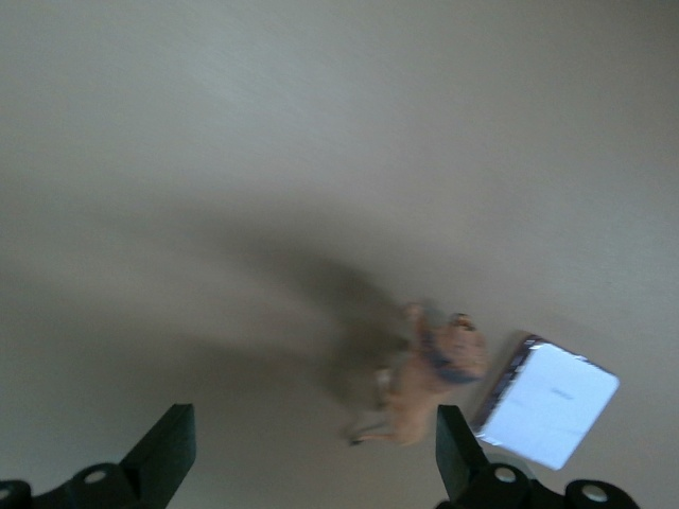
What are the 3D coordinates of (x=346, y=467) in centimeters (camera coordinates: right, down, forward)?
(0.3, 15.7, 30.9)

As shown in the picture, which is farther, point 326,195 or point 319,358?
point 319,358

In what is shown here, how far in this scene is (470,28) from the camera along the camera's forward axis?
0.790ft

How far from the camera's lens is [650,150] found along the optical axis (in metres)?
0.267

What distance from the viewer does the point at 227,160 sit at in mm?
247

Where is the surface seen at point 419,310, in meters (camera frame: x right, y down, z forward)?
(0.052, 0.035, 0.280)

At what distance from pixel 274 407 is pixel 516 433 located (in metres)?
0.176

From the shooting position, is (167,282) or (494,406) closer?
(167,282)

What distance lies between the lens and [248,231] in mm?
259

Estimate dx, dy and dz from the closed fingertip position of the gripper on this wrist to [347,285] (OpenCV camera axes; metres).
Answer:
(0.013, -0.045, 0.109)

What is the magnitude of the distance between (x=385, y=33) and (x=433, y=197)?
0.101 meters

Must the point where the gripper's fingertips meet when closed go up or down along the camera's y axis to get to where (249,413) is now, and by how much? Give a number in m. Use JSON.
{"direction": "down", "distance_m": 0.047}

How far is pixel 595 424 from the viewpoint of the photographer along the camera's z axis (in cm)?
31.6

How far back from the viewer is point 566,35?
246 mm

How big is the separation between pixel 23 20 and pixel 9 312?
0.170 m

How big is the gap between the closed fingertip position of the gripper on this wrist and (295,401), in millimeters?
135

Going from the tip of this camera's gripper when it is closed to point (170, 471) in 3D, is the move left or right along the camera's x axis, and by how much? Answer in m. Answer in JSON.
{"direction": "left", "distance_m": 0.044}

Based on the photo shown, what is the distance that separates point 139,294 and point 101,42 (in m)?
0.147

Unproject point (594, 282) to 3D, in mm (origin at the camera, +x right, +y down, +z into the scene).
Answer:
(177, 17, 287)

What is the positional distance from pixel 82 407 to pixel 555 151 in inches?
14.09

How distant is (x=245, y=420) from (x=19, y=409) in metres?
0.149

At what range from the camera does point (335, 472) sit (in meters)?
0.310

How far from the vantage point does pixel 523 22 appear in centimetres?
24.3

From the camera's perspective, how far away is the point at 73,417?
278 millimetres
